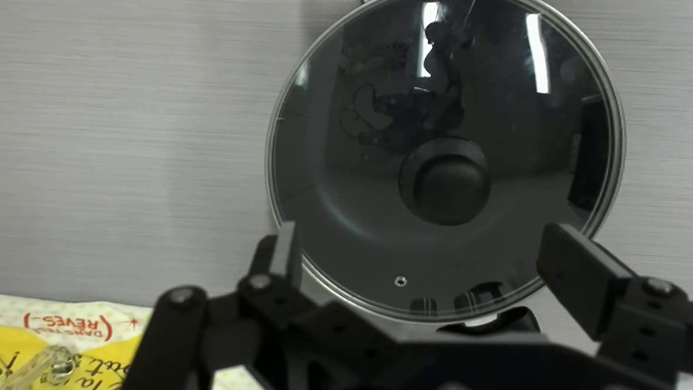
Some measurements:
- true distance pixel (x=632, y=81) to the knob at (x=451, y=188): 250 millimeters
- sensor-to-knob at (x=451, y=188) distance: 270 millimeters
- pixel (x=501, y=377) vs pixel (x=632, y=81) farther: pixel (x=632, y=81)
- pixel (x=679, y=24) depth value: 380 millimeters
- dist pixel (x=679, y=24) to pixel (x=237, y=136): 408 millimeters
